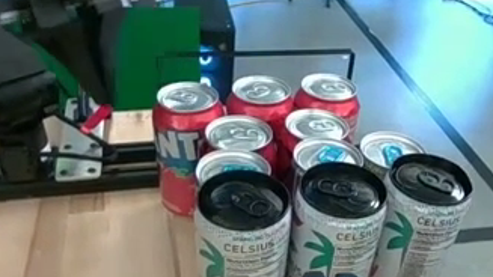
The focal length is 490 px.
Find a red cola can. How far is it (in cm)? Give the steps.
Position in the image: (238, 133)
Edge pixels: (206, 127), (276, 147)
Size in the image = sqrt((276 - 206)**2 + (147 - 127)**2) = 73 px
Actual size ~ 5.9 cm
Distance = focal length * actual size / size in the image = 490 * 5.9 / 73 = 39.6 cm
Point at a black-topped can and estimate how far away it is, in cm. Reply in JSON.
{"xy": [342, 193], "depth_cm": 30.0}
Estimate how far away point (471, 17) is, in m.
3.734
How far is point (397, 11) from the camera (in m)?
3.736
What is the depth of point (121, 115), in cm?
71.9
